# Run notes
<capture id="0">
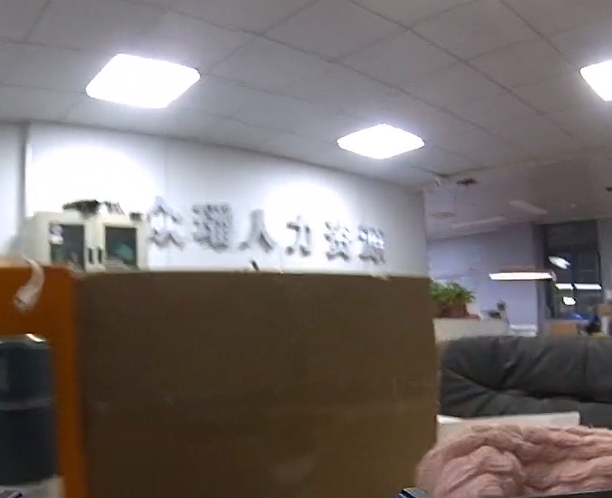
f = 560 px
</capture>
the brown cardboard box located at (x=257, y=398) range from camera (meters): 0.51
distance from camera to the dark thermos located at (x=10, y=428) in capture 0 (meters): 0.33
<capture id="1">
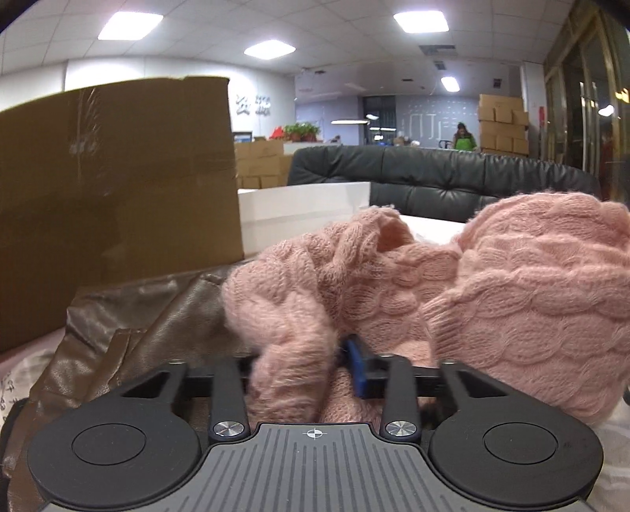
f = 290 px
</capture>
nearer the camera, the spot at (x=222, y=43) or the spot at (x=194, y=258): spot at (x=194, y=258)
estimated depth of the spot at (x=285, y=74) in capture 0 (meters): 3.59
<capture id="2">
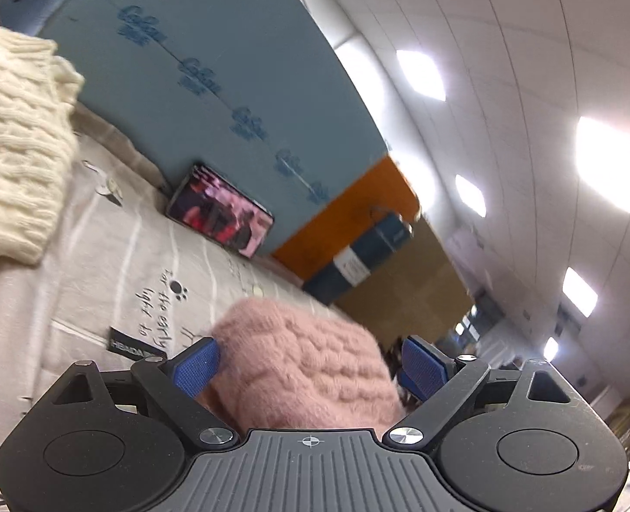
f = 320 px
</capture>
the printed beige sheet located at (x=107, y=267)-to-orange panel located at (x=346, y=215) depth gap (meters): 0.38
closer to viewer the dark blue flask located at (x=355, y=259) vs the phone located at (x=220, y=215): phone
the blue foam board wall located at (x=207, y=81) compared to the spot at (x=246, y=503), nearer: spot at (x=246, y=503)
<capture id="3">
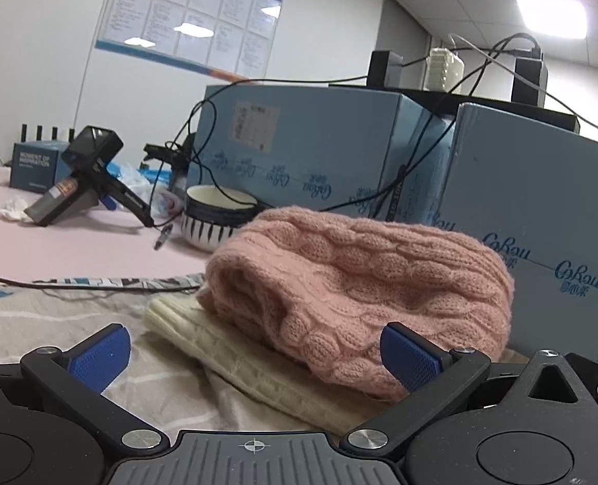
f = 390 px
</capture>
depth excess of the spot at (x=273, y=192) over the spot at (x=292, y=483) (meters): 0.53
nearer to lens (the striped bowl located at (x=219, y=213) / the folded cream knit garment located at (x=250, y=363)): folded cream knit garment
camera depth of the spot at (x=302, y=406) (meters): 0.23
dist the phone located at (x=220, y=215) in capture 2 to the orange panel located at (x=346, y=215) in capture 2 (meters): 0.25
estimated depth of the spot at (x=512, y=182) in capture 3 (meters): 0.34
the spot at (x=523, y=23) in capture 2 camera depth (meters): 1.36
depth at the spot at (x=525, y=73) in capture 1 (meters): 2.64
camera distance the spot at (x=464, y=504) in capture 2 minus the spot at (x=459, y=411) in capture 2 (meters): -0.03
